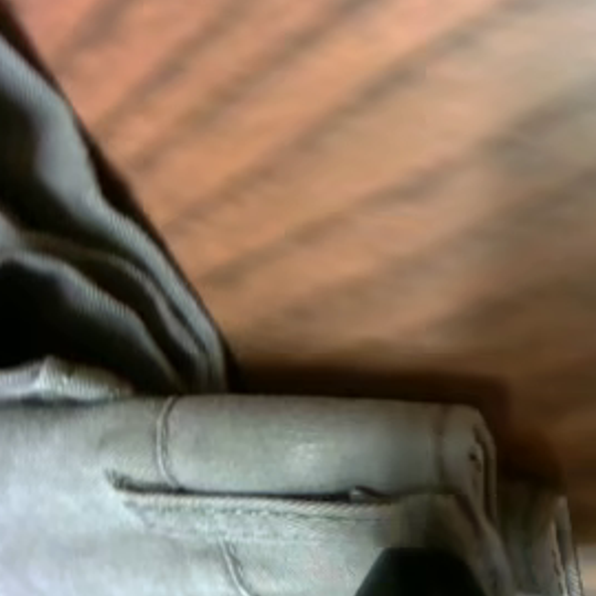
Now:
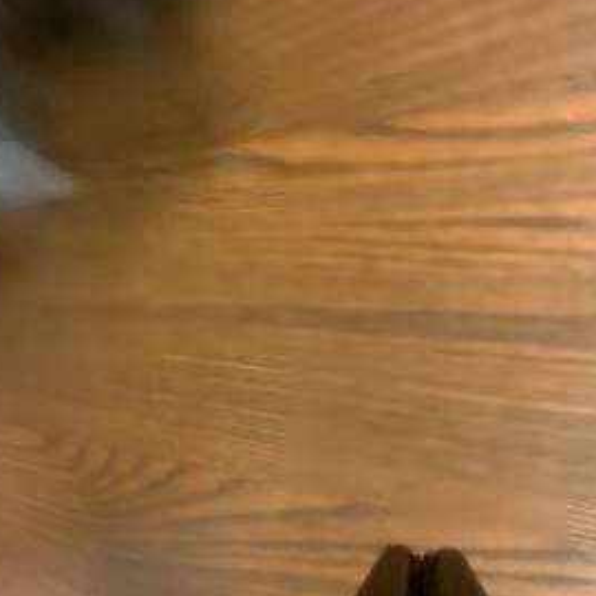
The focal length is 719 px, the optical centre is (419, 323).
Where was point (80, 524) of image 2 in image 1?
out of view
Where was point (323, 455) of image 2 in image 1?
out of view
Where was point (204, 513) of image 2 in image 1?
out of view
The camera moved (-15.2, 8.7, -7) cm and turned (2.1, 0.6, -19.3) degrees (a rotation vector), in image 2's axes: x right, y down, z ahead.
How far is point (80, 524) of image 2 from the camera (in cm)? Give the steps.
Same point in image 1: out of view, so can't triangulate
Estimated depth ≈ 47.3 cm
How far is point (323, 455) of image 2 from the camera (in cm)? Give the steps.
Same point in image 1: out of view, so can't triangulate
Estimated depth ≈ 33.0 cm
